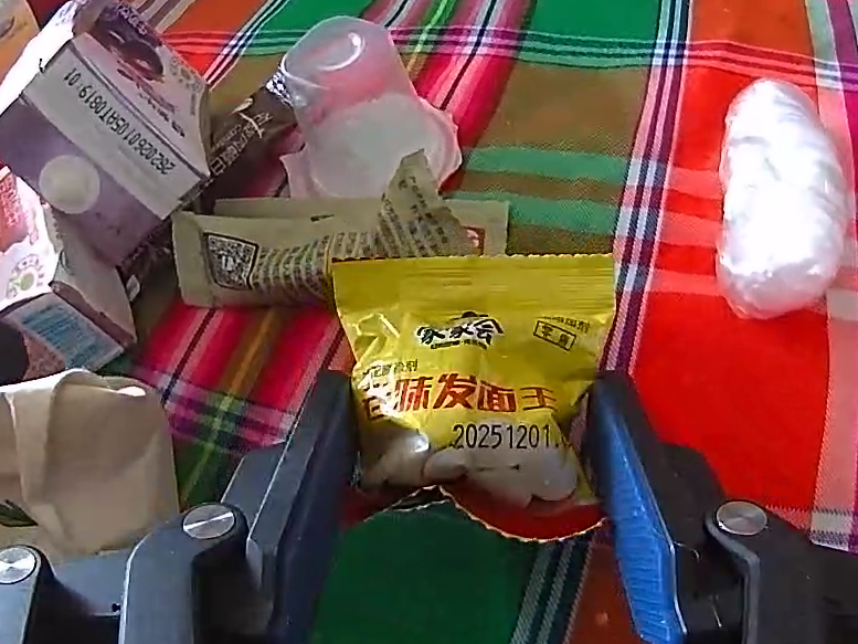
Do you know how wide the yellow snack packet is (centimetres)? 4.1 centimetres.
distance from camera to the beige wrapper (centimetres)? 15.5 centimetres.
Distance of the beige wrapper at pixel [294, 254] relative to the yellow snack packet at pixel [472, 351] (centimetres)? 6.3 centimetres.
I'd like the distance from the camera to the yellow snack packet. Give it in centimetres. 11.0 centimetres.
